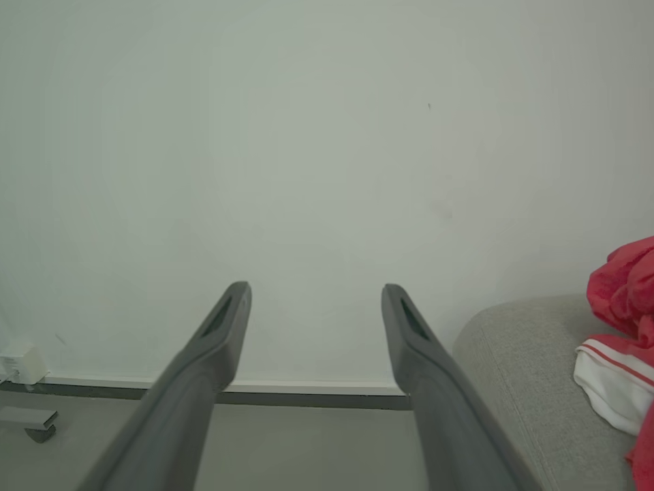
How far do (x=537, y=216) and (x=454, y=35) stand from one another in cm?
29.2

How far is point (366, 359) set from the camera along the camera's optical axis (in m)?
0.675

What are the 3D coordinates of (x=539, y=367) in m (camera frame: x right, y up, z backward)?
(0.212, -0.121, -0.325)

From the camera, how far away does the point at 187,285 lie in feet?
2.208

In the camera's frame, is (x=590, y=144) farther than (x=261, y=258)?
No

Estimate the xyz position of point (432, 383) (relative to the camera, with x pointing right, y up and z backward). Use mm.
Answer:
(24, -31, -74)

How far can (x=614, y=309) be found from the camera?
0.965 feet

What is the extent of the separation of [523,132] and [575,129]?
70mm

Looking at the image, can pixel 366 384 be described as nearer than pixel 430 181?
No

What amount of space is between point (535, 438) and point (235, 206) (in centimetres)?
52.8

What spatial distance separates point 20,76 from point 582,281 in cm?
102.8

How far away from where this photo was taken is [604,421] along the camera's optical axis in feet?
0.828

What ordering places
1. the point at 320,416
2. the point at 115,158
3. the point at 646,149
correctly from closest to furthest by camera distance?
the point at 646,149
the point at 115,158
the point at 320,416

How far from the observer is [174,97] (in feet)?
1.796

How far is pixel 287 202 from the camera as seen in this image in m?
0.582

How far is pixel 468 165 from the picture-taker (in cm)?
52.0

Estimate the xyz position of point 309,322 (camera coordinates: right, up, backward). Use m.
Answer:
(-0.037, -0.153, -0.662)

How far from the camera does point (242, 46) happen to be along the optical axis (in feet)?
1.668

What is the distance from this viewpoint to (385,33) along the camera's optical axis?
0.478m

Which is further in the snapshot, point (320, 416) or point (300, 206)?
point (320, 416)

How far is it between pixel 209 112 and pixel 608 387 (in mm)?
607

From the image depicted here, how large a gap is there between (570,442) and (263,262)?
20.02 inches

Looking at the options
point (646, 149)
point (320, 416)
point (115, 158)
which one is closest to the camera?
point (646, 149)
